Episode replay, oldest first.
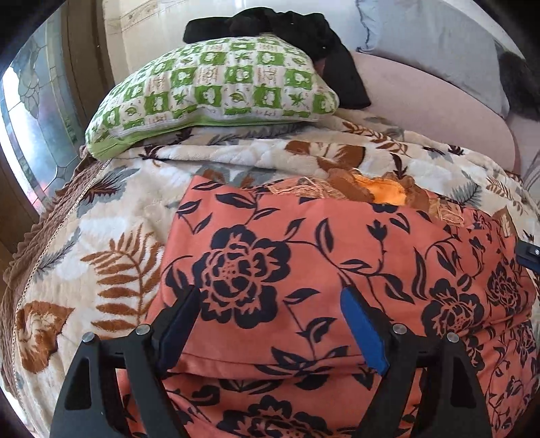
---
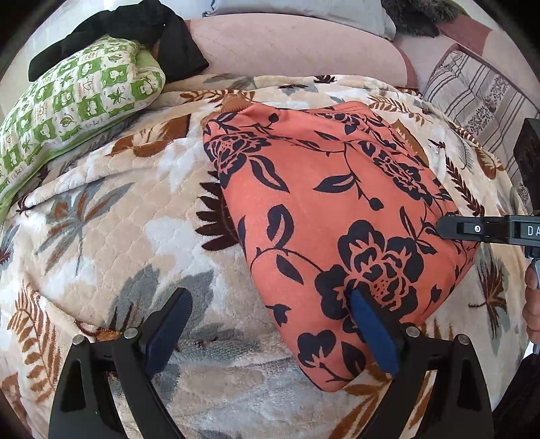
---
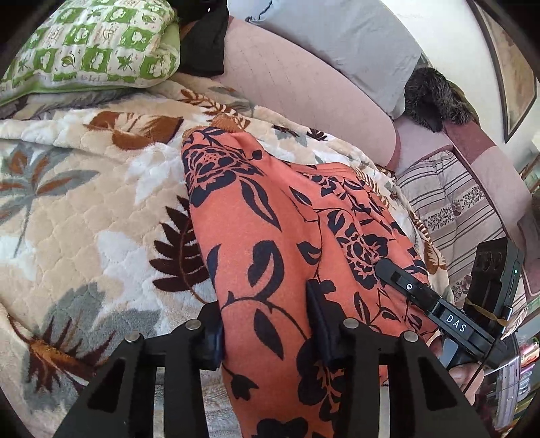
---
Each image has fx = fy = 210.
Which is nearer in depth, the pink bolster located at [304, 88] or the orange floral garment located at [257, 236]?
Going with the orange floral garment.

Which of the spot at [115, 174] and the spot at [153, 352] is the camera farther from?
It's the spot at [115, 174].

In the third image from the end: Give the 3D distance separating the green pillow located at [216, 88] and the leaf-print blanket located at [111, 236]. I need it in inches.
Approximately 10.3 in.

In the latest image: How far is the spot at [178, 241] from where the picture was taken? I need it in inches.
6.7 in from the camera.

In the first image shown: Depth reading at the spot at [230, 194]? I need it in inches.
I'd say 7.5 in.

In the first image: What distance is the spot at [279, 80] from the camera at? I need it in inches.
It's about 10.3 in away.

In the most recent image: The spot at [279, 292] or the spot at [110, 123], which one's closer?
That would be the spot at [279, 292].

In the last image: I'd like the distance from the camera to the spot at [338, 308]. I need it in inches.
I'd say 3.5 in.

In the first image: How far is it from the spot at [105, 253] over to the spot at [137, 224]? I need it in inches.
Close to 2.1 in.

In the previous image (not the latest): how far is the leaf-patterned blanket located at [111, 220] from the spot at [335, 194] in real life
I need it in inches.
It's about 8.3 in.

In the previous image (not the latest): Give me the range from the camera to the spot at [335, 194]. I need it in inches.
The depth is 5.1 in.

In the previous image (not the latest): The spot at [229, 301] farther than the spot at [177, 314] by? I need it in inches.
The spot at [229, 301] is 2.1 in farther back.

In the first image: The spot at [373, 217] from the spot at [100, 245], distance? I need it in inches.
Best guess: 12.1 in.

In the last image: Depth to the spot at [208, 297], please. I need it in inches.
Maybe 6.2 in.

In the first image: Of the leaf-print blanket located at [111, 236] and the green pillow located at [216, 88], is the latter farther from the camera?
Yep

